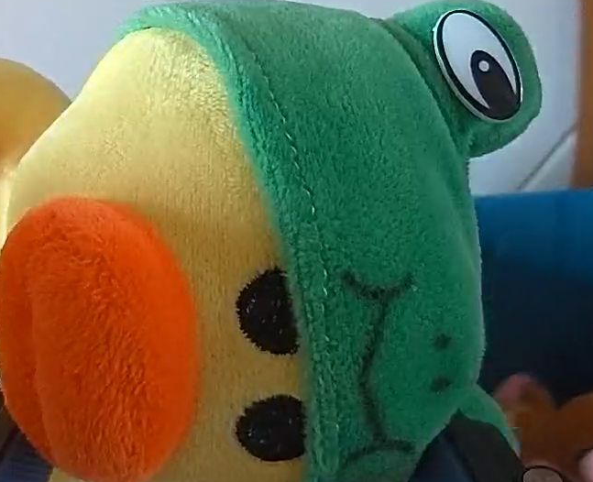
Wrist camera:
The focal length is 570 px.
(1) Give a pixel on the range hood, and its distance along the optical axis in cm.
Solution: not in this picture
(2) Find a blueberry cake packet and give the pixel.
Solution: not visible
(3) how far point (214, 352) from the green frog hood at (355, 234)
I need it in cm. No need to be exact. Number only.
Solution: 3
